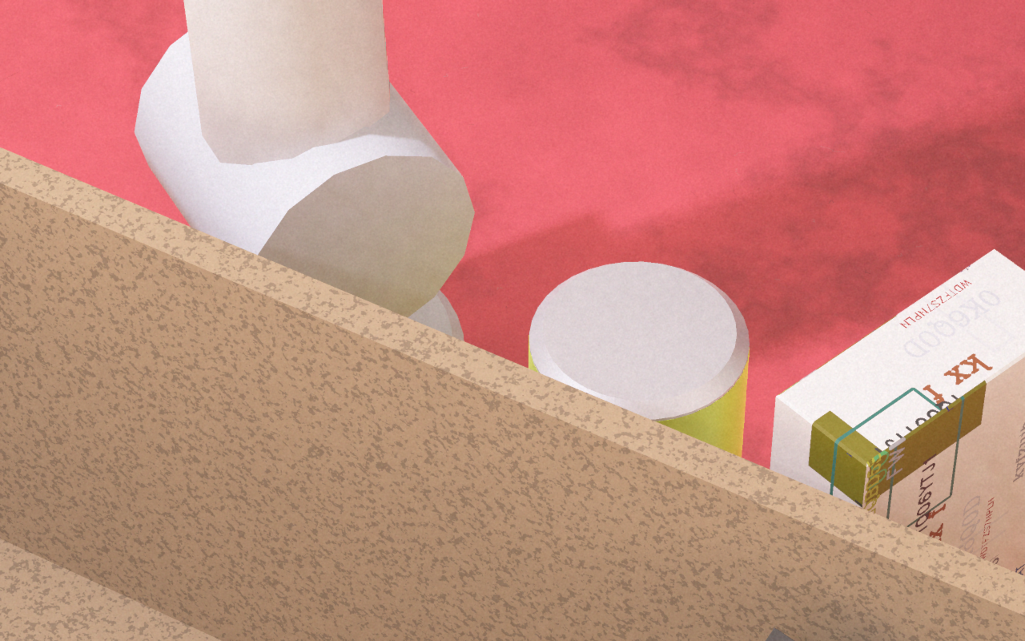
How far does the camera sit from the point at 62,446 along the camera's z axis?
47.85 inches

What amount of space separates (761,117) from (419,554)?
321 millimetres

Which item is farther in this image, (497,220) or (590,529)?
(497,220)

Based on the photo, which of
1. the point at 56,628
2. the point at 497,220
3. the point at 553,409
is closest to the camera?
the point at 553,409

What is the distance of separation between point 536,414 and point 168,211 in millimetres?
329

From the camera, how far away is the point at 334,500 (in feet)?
3.80

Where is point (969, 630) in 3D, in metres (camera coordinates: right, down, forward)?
(0.122, 0.083, 1.046)

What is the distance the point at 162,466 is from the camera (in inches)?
47.01

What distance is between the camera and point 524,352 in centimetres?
133.3

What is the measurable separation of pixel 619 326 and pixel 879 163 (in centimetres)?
25.6

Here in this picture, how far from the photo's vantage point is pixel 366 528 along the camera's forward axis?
3.804 feet

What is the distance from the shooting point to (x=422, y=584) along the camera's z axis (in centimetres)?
116.3

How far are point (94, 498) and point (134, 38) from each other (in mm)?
272

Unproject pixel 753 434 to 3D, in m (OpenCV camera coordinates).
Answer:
(0.081, 0.038, 1.307)

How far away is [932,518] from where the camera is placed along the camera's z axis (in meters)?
1.11

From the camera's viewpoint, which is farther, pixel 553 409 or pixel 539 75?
pixel 539 75

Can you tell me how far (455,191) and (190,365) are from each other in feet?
0.36

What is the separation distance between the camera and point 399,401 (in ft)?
3.65

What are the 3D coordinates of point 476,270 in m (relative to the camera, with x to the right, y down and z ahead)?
(-0.012, -0.017, 1.361)

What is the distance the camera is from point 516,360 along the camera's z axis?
52.38 inches

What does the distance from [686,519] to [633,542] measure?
0.03m

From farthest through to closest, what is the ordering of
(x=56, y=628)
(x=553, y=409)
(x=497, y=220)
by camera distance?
(x=497, y=220) > (x=56, y=628) > (x=553, y=409)

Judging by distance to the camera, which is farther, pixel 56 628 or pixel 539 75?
pixel 539 75
